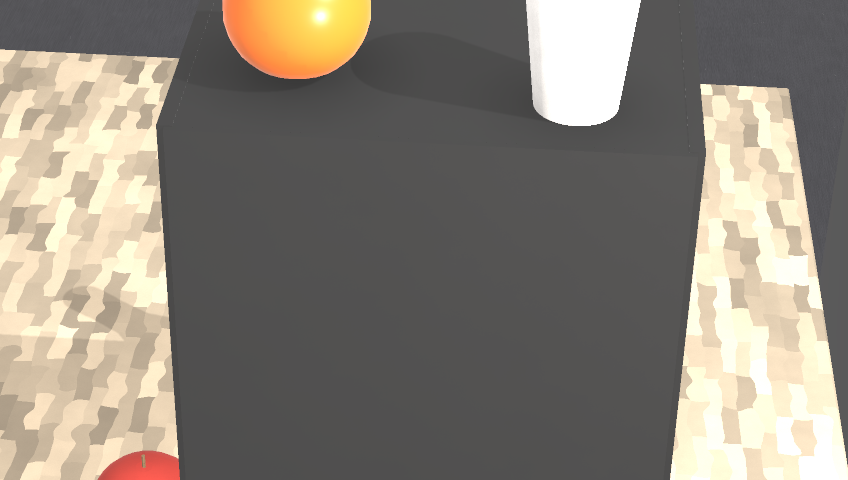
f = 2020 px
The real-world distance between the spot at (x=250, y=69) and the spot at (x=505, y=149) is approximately 6 inches.
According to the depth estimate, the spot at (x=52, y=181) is 74 inches from the camera.
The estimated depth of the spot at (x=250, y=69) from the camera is 44 inches.
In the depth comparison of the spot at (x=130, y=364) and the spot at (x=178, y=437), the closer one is the spot at (x=178, y=437).
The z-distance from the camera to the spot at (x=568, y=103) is 41 inches.
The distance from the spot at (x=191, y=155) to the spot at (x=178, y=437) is 8 inches.
